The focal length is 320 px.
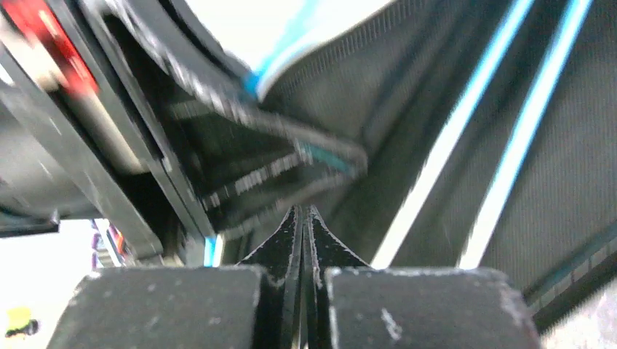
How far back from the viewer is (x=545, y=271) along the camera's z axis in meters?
0.153

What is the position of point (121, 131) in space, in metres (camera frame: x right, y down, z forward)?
(-0.051, -0.012, 0.087)

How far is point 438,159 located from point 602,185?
0.236 ft

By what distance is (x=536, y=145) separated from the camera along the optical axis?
0.509ft

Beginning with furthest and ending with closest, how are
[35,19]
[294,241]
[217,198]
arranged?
[217,198], [294,241], [35,19]

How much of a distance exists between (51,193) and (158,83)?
5.5 cm

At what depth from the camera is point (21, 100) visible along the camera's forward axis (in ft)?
0.236

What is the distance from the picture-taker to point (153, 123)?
92mm

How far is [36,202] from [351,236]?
0.150m

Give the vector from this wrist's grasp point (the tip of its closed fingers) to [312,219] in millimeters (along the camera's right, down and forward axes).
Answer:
(4, 0, -29)

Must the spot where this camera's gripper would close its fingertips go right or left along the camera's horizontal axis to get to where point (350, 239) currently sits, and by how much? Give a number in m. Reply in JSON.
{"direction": "right", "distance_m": 0.028}

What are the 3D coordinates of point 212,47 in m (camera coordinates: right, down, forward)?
(-0.036, -0.048, 0.118)

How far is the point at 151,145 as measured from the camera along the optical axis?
94 mm

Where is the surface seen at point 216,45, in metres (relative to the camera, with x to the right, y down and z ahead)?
(-0.035, -0.051, 0.122)

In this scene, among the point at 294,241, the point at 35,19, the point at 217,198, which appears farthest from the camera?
the point at 217,198

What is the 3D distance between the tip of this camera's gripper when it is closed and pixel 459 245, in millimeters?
87

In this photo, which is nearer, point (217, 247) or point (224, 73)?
point (224, 73)

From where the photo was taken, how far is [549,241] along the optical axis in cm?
15.2

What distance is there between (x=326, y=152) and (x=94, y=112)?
0.088m

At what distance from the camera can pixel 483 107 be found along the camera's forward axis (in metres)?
0.164

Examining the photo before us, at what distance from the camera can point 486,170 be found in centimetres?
16.3

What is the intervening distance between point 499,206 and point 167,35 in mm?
165

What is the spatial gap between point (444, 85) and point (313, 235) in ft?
0.397

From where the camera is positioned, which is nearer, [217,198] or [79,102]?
[79,102]

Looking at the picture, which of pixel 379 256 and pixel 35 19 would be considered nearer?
pixel 35 19

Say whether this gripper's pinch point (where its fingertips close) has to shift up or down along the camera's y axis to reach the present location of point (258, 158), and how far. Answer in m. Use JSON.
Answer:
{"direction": "up", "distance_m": 0.024}

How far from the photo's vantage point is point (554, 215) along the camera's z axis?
0.152 meters
